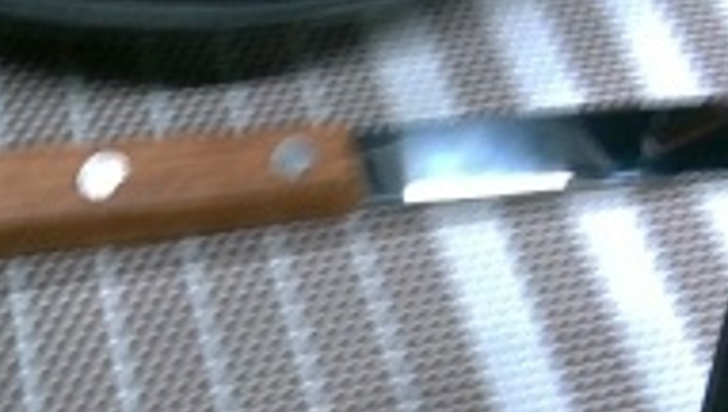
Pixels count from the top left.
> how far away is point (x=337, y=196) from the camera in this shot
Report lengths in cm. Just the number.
12.3
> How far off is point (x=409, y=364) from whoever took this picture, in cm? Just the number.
11.9
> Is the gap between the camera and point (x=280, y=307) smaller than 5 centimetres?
no
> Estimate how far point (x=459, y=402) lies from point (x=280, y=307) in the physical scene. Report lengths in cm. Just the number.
2.9
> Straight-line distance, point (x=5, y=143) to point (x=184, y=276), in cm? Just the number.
3.6
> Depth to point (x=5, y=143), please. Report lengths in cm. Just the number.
12.3
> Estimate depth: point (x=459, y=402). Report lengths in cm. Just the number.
11.8
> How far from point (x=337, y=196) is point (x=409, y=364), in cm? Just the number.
2.6
